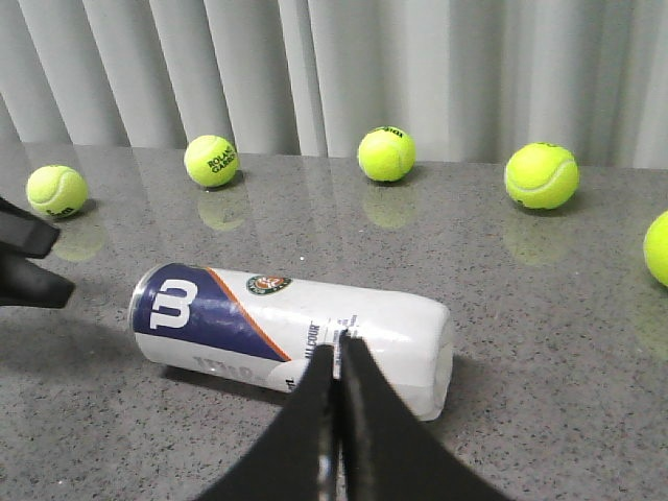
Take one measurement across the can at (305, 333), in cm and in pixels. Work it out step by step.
Actual span ≈ 21.2 cm
Edges: (132, 299), (451, 363)
Span in pixels = sqrt((451 - 132)^2 + (363 - 299)^2) = 325 px
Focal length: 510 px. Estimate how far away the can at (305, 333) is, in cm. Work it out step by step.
Depth = focal length * actual span / span in pixels = 510 * 21.2 / 325 = 33.3 cm
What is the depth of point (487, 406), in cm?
31.6
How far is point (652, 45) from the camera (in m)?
0.532
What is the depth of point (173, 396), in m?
0.355
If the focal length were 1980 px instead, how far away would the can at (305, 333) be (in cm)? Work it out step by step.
Depth = focal length * actual span / span in pixels = 1980 * 21.2 / 325 = 129.2 cm
